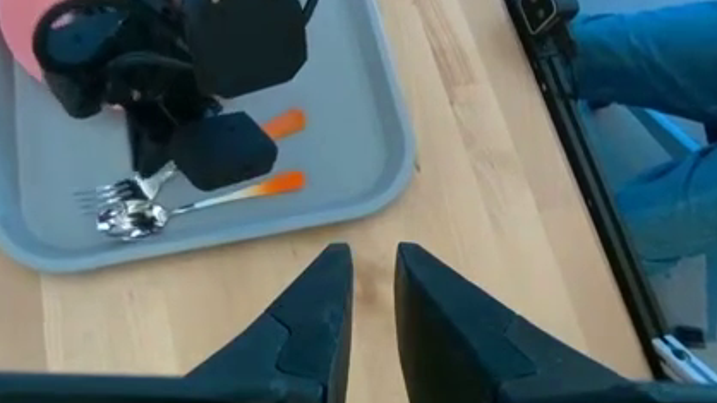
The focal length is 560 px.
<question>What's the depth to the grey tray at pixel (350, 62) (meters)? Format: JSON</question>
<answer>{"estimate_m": 0.527}</answer>
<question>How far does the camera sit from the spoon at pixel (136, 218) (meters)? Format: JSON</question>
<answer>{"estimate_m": 0.444}</answer>
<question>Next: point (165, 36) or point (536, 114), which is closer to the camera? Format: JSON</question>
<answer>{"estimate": "point (165, 36)"}</answer>
